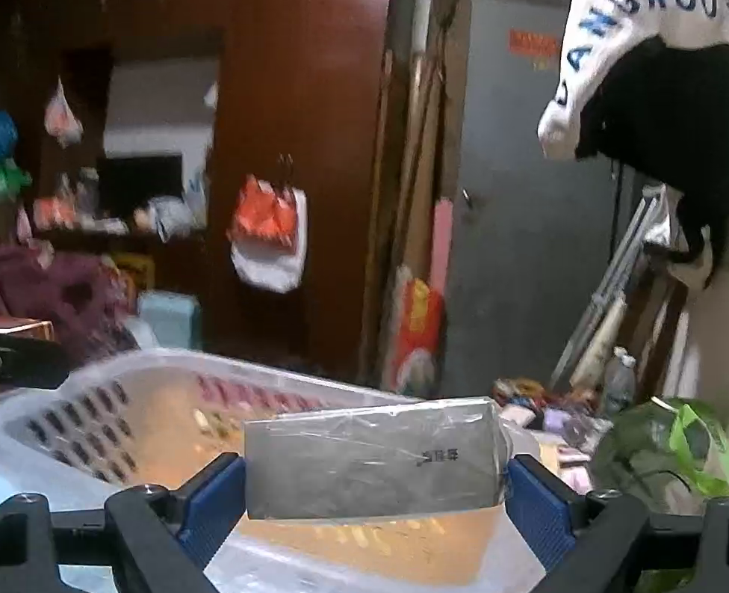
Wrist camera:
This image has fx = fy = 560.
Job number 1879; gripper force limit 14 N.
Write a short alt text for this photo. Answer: A gripper holds a silvery, plastic-wrapped box above a white plastic basket in a cluttered room.
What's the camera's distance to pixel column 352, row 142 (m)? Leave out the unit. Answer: 2.32
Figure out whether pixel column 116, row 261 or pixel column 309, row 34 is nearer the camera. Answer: pixel column 309, row 34
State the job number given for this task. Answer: The job number is 1879.
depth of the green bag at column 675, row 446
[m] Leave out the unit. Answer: 0.58
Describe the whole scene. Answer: Two gripper fingers with blue pads hold a shiny grey wrapped box over a white basket with slotted sides. Behind it is a cluttered room with dark brown wooden furniture, a grey door and bags hanging up. Clothing hangs at the upper right, and assorted items are piled below it.
